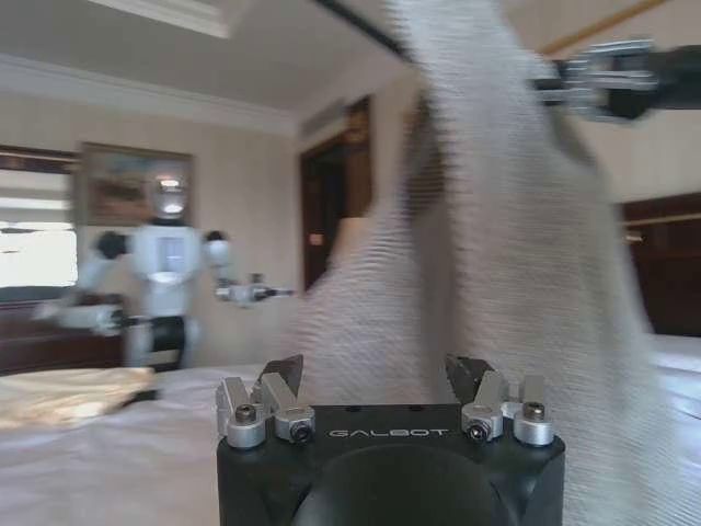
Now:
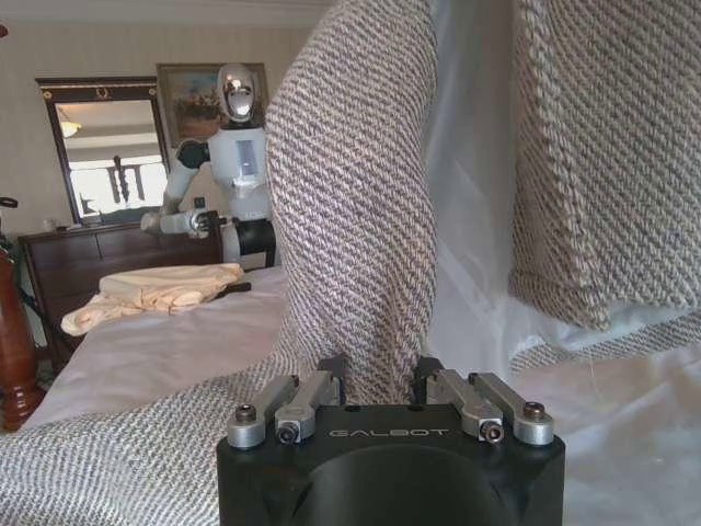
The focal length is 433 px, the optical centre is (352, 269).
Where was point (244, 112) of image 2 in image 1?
[173, 210]
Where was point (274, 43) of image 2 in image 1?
[206, 137]
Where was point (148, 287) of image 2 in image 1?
[40, 395]
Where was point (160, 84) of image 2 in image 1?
[81, 161]
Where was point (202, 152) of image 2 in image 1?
[121, 244]
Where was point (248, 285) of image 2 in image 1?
[157, 393]
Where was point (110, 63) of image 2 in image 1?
[26, 133]
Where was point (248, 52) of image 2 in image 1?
[179, 141]
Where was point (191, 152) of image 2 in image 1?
[108, 243]
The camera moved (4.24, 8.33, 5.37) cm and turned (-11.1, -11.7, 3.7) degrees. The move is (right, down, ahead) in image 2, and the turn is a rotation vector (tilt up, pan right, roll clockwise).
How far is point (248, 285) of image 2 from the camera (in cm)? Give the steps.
Same point in image 1: (157, 393)
Lens distortion: small
Corrected for the turn = (157, 393) rotated by (11.1, 11.7, -3.7) degrees = (266, 309)
Parallax in y = 309 − 285 = 24 px
Pixels from centre = 309 − 269 = 40 px
Depth = (focal length × move down − pixels from centre × move ahead) ÷ parallax = (433 × 8.33 − 40 × 5.37) ÷ 24 = (3606.89 − 214.8) ÷ 24 = 3392.09 ÷ 24 = 141.3 cm
